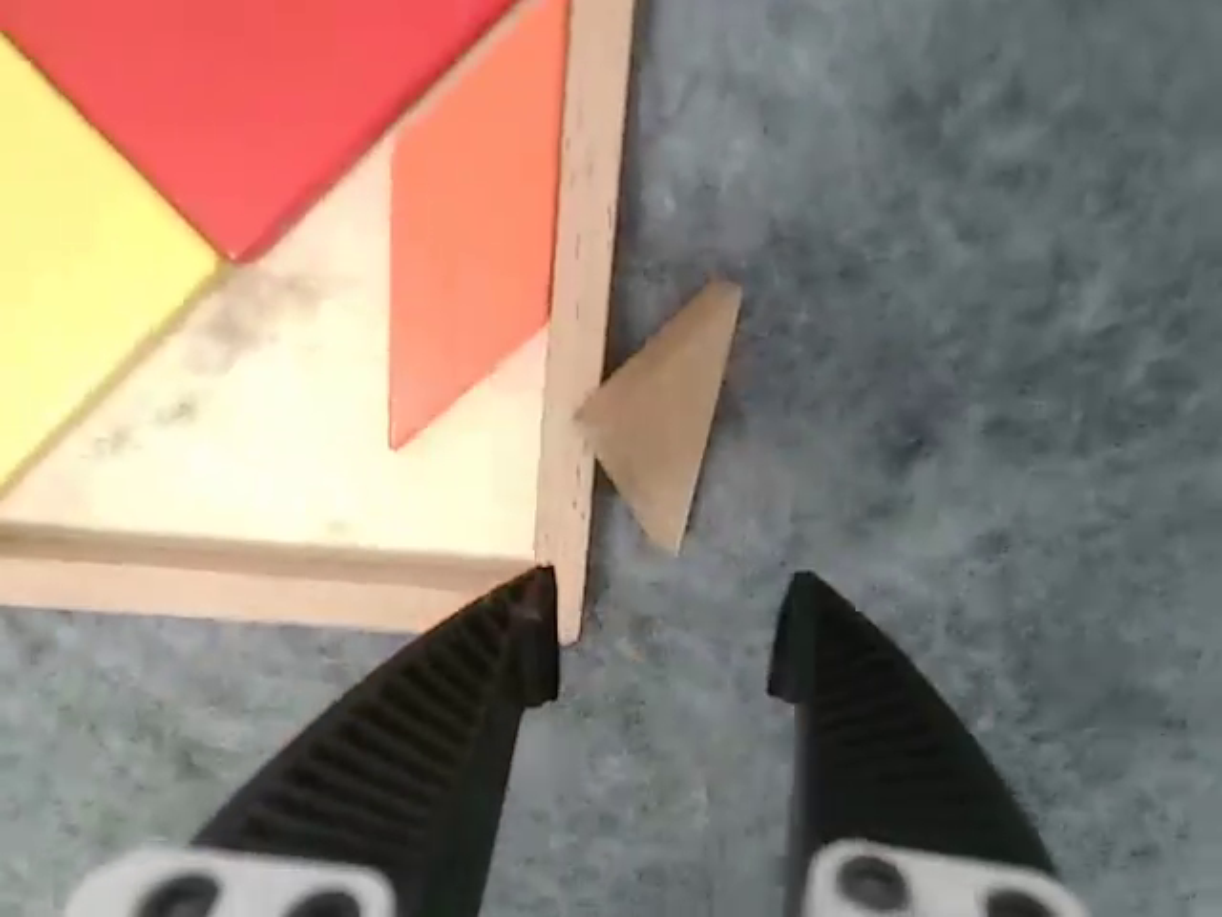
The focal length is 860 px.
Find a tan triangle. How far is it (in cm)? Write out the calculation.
Position in the image: (665, 409)
Edge pixels: (595, 390), (712, 420)
Apparent span = sqrt((712 - 595)**2 + (420 - 390)**2) = 121 px
Physical span ~ 2.1 cm
Depth = focal length * physical span / apparent span = 860 * 2.1 / 121 = 14.9 cm
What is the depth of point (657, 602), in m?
0.16
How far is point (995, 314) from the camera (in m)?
0.15
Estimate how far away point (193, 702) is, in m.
0.17
